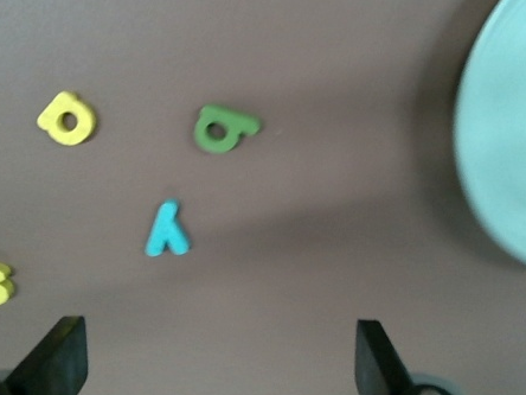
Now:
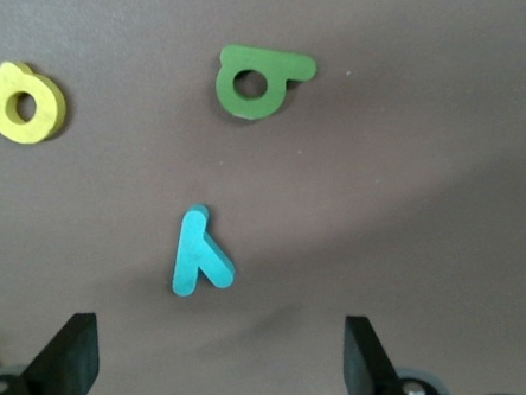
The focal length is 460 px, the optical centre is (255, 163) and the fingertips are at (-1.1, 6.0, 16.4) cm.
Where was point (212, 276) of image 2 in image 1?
[173, 246]
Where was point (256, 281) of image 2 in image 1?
[201, 253]
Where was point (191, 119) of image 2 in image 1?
[175, 144]
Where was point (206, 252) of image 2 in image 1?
[172, 230]
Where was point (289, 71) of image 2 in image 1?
[242, 127]
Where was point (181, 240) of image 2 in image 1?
[157, 220]
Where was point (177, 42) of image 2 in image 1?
[174, 95]
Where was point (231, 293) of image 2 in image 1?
[184, 258]
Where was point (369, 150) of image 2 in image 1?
[285, 181]
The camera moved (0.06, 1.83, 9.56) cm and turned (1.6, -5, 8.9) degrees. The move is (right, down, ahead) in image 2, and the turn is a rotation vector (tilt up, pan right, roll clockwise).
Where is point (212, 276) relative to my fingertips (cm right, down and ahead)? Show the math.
Match in image 1: (173, 246)
Lens distortion: small
Without the rotation = (173, 246) rotated by (-1.6, 5, -8.9) degrees = (228, 267)
Shift in x = 228 - 212 = 16 px
Pixels from centre = 228 - 255 = -27 px
Depth = (focal length * move right - pixels from centre * move ahead) / shift = (460 * 0.06 - (-27) * 9.56) / 16 = (27.6 - (-258.12)) / 16 = 285.72 / 16 = 17.9 cm
Right of the camera = (x - centre x) * depth / focal length = (212 - 255) * 17.9 / 460 = -1.7 cm
Down from the camera = (y - centre y) * depth / focal length = (276 - 163) * 17.9 / 460 = 4.4 cm
Offset = (right, down, depth) - fingertips = (-1.7, 4.4, 17.9) - (-1.1, 6.0, 16.4) = (-0.6, -1.6, 1.5) cm
Would closing now pinch that exact spot? no
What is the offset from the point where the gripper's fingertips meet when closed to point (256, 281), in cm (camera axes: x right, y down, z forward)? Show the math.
Match in image 1: (201, 253)
Lens distortion: small, but the point shifts too little to triangulate reliably
Depth by eye: about 18.0 cm
Right of the camera = (x - centre x) * depth / focal length = (256 - 255) * 18.0 / 460 = 0.0 cm
Down from the camera = (y - centre y) * depth / focal length = (281 - 163) * 18.0 / 460 = 4.6 cm
Offset = (right, down, depth) - fingertips = (0.0, 4.6, 18.0) - (-1.1, 6.0, 16.4) = (1.1, -1.4, 1.6) cm
Would closing now pinch that exact spot? no
